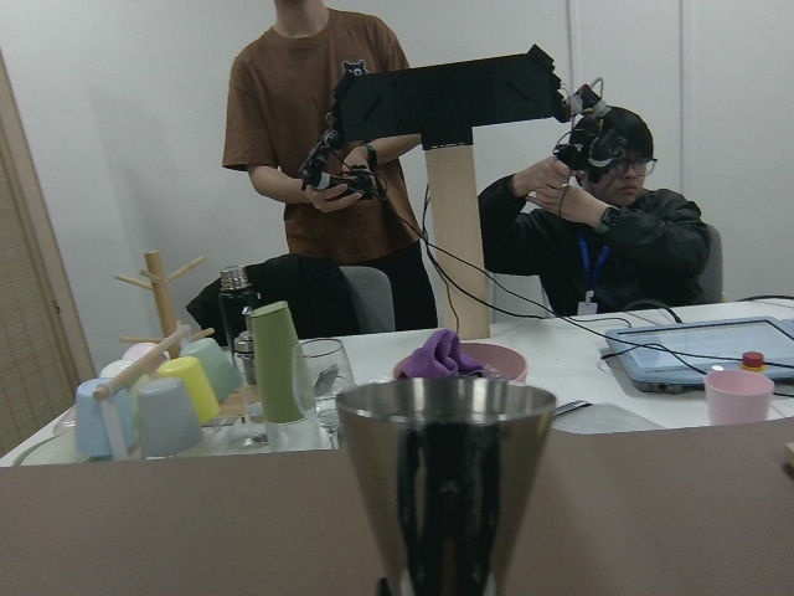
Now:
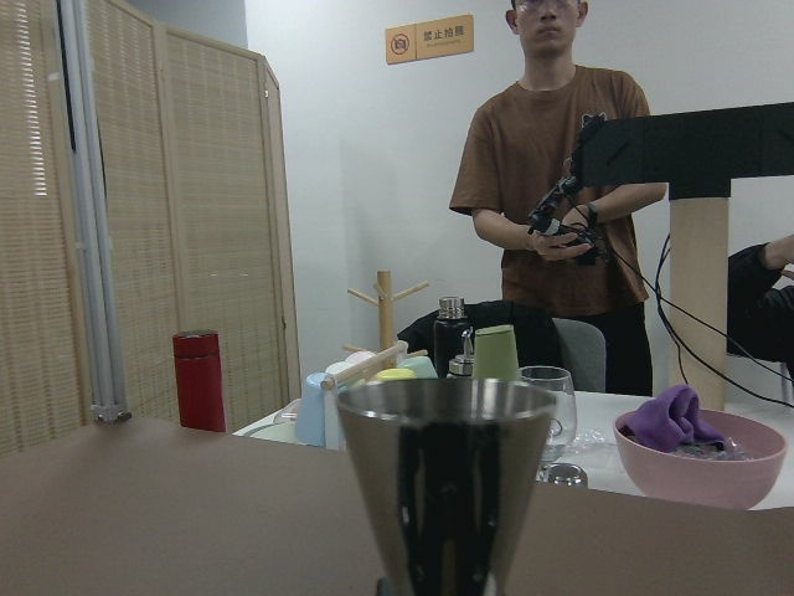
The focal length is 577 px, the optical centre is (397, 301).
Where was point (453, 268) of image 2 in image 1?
[242, 219]
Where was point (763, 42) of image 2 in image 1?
out of view
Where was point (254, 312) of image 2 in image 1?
[16, 301]
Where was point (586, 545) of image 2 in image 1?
[363, 505]
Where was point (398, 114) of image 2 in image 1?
[153, 56]
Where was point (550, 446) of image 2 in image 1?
[333, 412]
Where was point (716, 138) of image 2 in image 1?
[455, 90]
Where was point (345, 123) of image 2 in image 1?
[91, 68]
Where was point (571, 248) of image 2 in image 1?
[344, 199]
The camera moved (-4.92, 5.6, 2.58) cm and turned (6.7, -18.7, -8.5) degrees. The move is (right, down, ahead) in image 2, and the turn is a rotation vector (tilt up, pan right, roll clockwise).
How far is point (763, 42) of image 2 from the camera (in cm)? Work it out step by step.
Same point in image 1: out of view, so can't triangulate
Depth by eye ≈ 205.2 cm
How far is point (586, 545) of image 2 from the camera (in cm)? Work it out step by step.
Same point in image 1: (363, 505)
Lens distortion: small
Corrected for the turn = (363, 505) rotated by (-6.7, 18.7, 8.5) degrees = (520, 598)
Parallax in x = 520 − 586 = -66 px
Pixels from centre = 520 − 397 = 123 px
Depth = (focal length × move right − pixels from centre × move ahead) ÷ parallax = (577 × (-4.92) − 123 × 2.58) ÷ (-66) = (-2838.84 − 317.34) ÷ (-66) = -3156.18 ÷ (-66) = 47.8 cm
